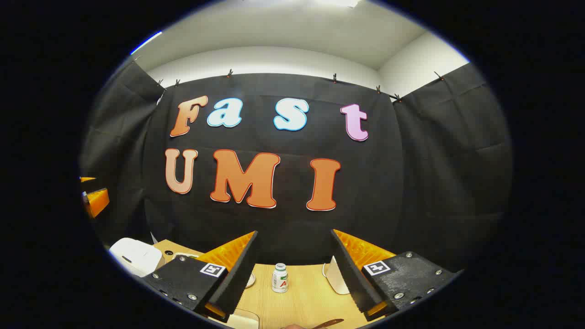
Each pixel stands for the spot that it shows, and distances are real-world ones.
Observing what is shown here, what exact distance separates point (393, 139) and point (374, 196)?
495mm

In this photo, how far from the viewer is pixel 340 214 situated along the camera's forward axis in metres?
0.726

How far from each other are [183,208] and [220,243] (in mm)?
332

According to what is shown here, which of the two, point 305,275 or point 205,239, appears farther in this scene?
point 205,239

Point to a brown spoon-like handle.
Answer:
(330, 323)

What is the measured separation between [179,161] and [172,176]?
0.121 m

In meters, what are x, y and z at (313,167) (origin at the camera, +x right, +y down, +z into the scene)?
(0.101, 0.001, 0.748)

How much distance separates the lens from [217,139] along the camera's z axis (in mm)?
731

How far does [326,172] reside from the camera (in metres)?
0.748

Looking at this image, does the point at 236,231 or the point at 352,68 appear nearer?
the point at 236,231

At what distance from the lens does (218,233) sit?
676mm

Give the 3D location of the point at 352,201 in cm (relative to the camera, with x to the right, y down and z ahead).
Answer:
(31.7, 20.9, 74.0)

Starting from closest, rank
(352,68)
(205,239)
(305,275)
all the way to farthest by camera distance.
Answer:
(305,275)
(205,239)
(352,68)

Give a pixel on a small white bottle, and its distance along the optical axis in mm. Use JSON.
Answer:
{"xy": [279, 278], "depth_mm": 359}

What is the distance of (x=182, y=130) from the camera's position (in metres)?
0.719

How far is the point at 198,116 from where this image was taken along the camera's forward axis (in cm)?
73.9

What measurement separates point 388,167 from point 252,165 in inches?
31.98

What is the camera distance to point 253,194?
70.8cm

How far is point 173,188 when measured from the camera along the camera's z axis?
675mm
